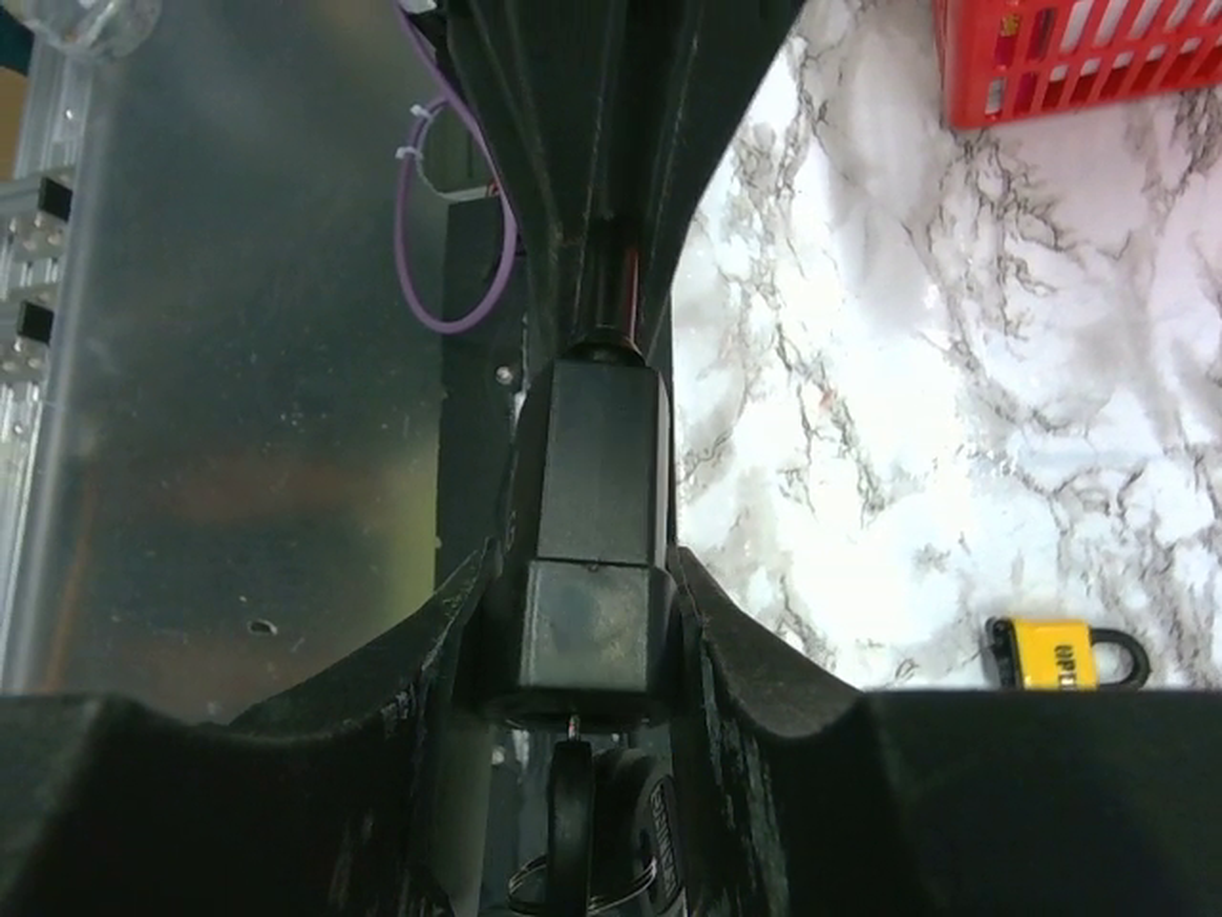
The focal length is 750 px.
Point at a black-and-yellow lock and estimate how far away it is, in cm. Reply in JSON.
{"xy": [1037, 654], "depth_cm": 35.4}
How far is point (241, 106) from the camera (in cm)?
62.5
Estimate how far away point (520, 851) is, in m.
0.429
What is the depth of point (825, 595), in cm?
41.6
